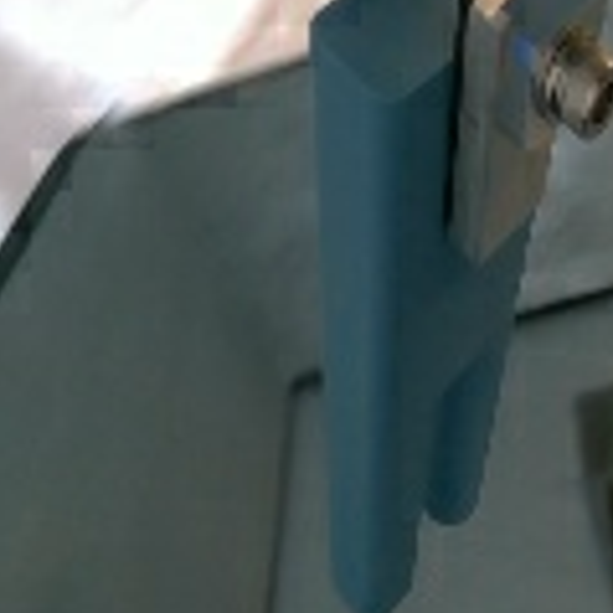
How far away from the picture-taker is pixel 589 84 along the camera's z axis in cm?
10.6

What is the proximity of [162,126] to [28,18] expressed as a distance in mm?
166

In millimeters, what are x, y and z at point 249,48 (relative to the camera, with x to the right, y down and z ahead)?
(-51, -180, 762)

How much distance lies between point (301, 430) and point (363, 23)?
50.9cm

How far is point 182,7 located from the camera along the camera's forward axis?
2.488ft

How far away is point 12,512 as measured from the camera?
0.443 meters

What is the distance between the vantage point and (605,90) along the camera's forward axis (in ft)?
0.350

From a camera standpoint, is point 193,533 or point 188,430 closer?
point 193,533

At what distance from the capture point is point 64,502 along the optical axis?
46.3 centimetres

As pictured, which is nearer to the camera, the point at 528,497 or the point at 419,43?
the point at 419,43

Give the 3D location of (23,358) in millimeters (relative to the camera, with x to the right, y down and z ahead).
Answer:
(-169, 23, 504)

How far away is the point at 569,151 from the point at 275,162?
0.791ft

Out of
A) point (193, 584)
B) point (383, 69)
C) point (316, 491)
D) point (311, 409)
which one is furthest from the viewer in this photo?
point (311, 409)

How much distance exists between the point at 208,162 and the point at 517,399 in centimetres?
30.4

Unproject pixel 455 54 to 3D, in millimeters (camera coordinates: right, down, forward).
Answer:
(22, -28, 118)

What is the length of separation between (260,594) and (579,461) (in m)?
0.214

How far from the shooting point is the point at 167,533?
0.494 metres

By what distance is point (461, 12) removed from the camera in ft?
0.394

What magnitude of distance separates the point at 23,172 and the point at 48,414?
15.89 inches

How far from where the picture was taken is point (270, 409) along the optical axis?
24.49 inches

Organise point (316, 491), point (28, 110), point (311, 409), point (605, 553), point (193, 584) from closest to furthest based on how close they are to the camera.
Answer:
point (605, 553) → point (193, 584) → point (316, 491) → point (311, 409) → point (28, 110)

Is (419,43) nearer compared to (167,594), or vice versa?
(419,43)

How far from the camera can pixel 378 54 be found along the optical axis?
0.119 metres
